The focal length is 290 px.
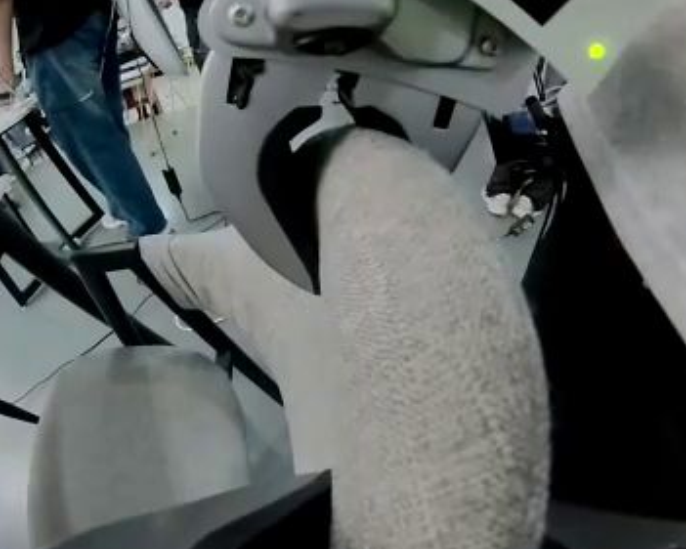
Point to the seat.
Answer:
[128,444]

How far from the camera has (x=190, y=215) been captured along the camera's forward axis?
147.6 cm

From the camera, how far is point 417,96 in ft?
0.32

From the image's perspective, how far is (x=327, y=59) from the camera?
8.3 cm

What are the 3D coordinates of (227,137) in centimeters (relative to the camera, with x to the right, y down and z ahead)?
(-3.9, -4.8, 9.7)

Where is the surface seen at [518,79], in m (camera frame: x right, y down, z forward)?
(0.060, -0.072, 0.088)

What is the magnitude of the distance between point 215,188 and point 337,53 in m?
0.06

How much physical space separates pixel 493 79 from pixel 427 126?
29 mm

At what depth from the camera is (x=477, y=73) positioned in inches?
3.44

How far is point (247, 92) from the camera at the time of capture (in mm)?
88

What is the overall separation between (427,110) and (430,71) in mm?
15

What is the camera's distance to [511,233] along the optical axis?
1377 mm

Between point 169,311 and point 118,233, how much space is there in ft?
2.27

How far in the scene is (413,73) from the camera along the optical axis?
87mm

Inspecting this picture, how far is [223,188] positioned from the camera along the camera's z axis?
11.2 centimetres
